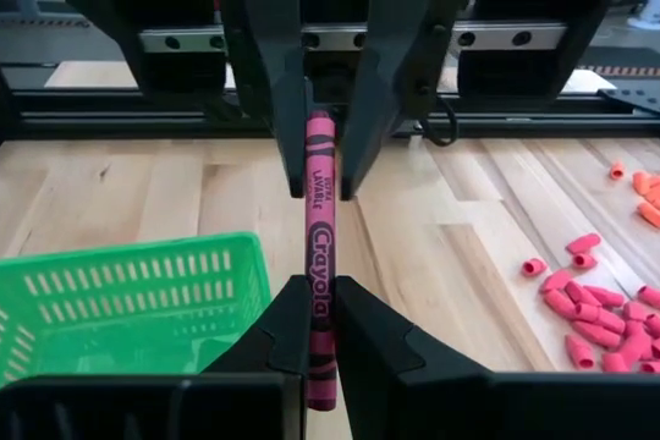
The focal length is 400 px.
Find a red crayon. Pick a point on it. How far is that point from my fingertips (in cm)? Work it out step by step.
Where the fingertips would meet: pixel (327, 290), depth ≈ 10.9 cm
Red crayon: pixel (320, 127), depth ≈ 11.2 cm
Forward = object depth - fingertip depth = 11.2 - 10.9 = 0.3 cm
Right of the fingertips ≈ -0.2 cm
Down from the fingertips ≈ -4.5 cm
Total distance = √(forward² + right² + down²) = √(0.3² + (-0.2)² + (-4.5)²) = 4.5 cm
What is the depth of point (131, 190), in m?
0.346
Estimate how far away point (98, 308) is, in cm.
24.4
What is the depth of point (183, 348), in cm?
24.3
